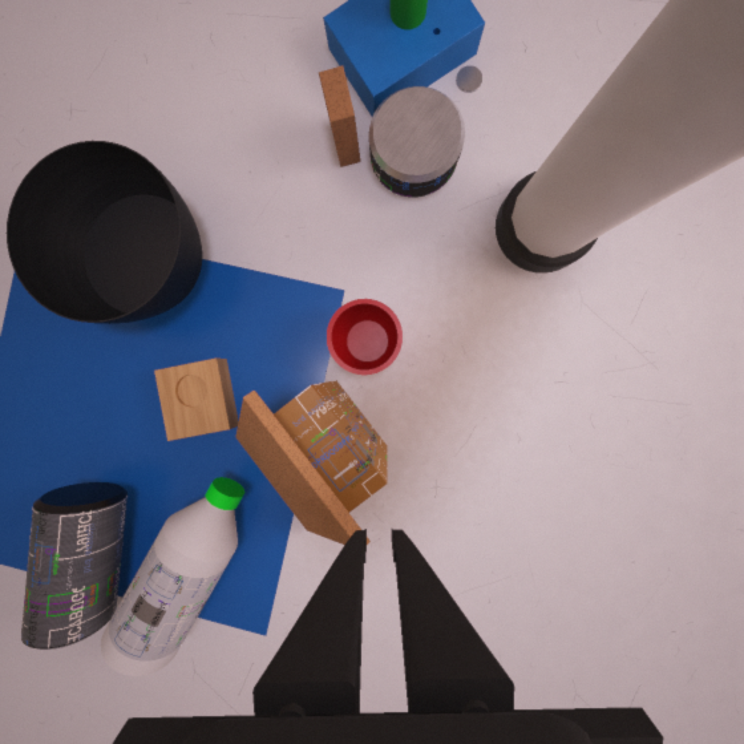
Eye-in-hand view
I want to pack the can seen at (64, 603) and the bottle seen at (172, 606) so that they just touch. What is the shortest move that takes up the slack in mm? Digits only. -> 6
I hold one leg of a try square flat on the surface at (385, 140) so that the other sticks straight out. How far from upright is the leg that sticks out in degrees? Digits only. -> 0
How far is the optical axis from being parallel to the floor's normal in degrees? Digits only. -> 3
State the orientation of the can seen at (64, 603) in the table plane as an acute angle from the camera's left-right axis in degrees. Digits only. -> 84
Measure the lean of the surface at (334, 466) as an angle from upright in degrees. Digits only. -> 90
